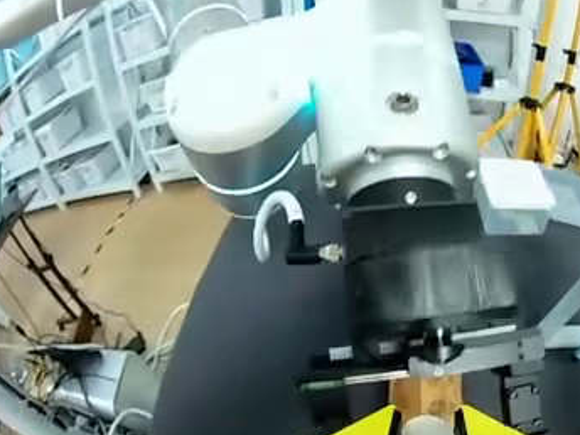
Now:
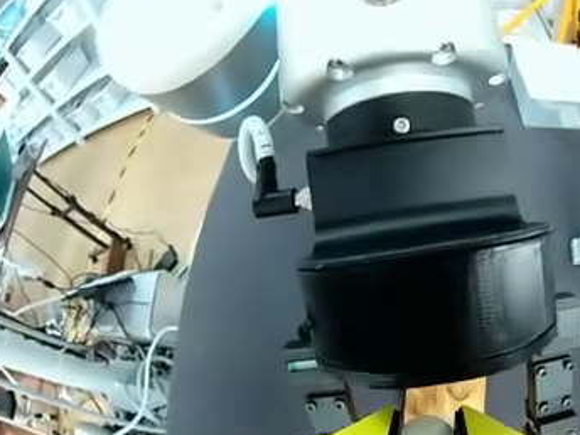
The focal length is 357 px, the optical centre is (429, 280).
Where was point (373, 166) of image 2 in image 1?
[393, 221]
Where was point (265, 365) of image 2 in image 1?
[246, 434]
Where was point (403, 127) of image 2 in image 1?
[412, 198]
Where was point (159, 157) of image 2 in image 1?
[136, 242]
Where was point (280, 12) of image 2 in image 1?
[328, 108]
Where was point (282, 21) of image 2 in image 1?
[329, 115]
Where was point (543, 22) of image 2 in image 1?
[504, 144]
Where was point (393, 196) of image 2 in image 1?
[407, 241]
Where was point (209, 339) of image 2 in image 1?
[191, 406]
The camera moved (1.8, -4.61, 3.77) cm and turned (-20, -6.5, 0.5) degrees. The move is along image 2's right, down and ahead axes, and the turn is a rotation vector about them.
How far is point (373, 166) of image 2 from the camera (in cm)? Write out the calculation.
In image 1: (393, 221)
Lens distortion: small
Without the rotation = (393, 221) rotated by (20, 6.5, -0.5) degrees = (431, 80)
Parallax in y = 80 - 166 = -86 px
Pixels from centre = 80 - 280 = -200 px
Depth = (focal length * move down - pixels from centre * move ahead) / parallax = (357 * (-4.61) - (-200) * 3.77) / (-86) = (-1645.77 - (-754)) / (-86) = -891.77 / (-86) = 10.4 cm
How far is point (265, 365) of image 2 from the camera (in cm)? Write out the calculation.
In image 1: (246, 434)
Lens distortion: too large to triangulate
Depth by eye: about 34.8 cm
